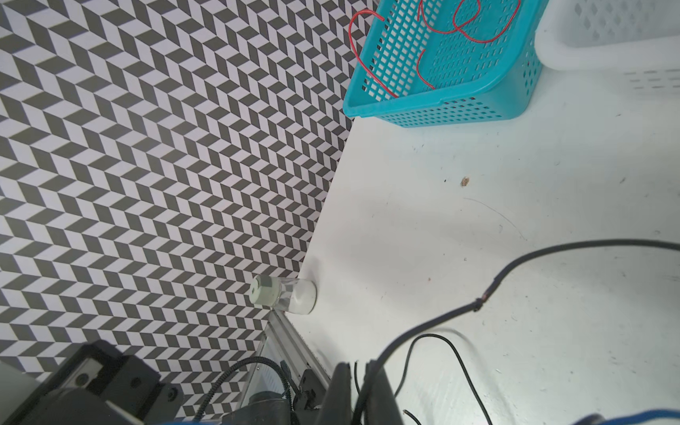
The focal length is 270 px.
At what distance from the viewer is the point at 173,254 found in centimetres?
52.1

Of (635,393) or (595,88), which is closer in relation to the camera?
(635,393)

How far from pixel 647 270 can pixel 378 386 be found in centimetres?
24.5

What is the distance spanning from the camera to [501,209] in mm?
293

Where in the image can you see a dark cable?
(478, 303)

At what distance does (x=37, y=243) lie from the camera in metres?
0.42

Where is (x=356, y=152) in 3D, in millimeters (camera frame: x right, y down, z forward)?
(39, -120, 575)

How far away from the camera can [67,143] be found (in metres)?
0.42

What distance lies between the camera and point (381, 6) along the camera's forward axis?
456 mm

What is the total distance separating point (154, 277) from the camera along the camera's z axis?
0.51 m

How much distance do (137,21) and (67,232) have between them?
1.110ft

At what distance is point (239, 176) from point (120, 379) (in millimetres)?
438

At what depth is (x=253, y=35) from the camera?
1.732 ft

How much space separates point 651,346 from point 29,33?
0.75 meters

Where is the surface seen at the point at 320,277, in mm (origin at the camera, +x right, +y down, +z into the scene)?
(-38, 129, 544)

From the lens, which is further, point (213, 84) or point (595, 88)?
point (213, 84)

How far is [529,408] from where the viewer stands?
221 mm

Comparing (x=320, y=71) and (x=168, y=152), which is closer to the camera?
(x=168, y=152)
